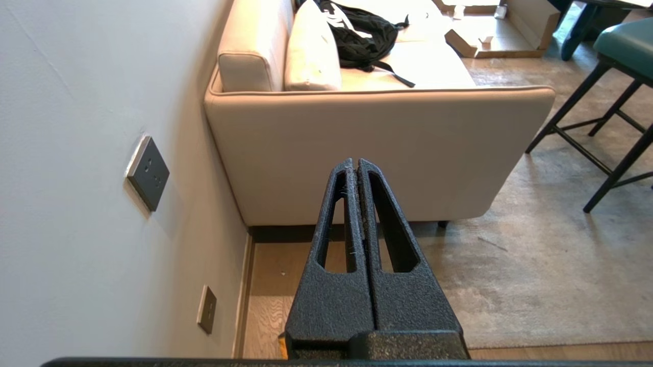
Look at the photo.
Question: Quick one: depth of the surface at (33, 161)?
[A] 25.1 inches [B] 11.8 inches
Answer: [B] 11.8 inches

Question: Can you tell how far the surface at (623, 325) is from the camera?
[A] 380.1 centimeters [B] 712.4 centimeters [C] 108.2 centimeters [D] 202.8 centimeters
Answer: [C] 108.2 centimeters

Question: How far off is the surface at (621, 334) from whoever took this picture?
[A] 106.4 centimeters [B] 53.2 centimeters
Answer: [A] 106.4 centimeters

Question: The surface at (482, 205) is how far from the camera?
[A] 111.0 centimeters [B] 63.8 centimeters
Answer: [A] 111.0 centimeters

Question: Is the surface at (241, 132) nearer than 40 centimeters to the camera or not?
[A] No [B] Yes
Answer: [A] No

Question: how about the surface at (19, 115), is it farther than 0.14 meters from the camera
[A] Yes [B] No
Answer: [A] Yes

